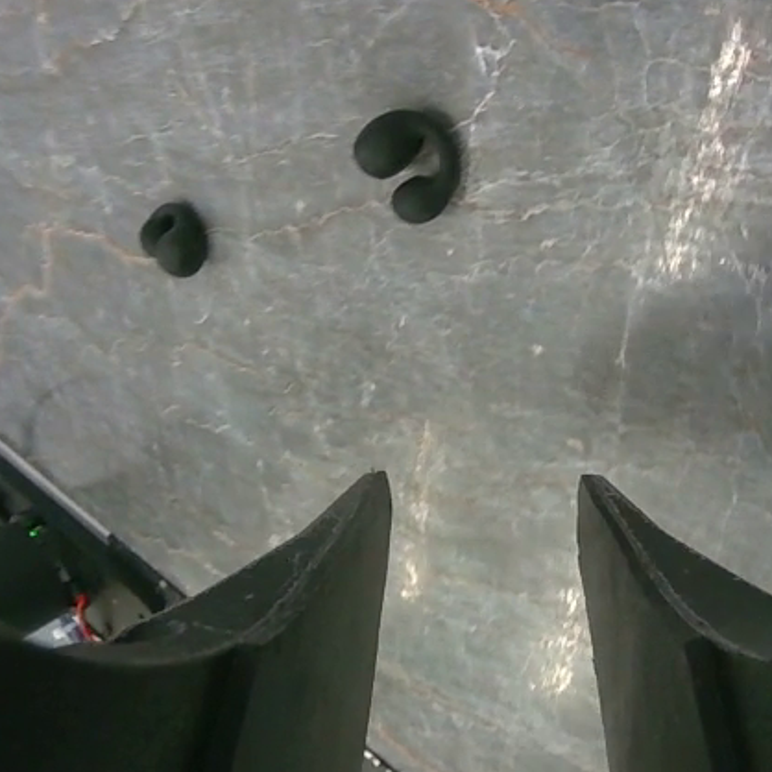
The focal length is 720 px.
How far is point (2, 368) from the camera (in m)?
0.396
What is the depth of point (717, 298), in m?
0.150
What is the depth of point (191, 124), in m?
0.226
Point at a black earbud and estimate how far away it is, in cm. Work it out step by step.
Position in the image: (174, 237)
Edge pixels: (153, 215), (204, 262)
Apparent span = √((204 - 153)² + (262 - 215)²) = 69 px
Physical span ≈ 2.3 cm
Distance = focal length × physical span / apparent span = 720 × 2.3 / 69 = 24.0 cm
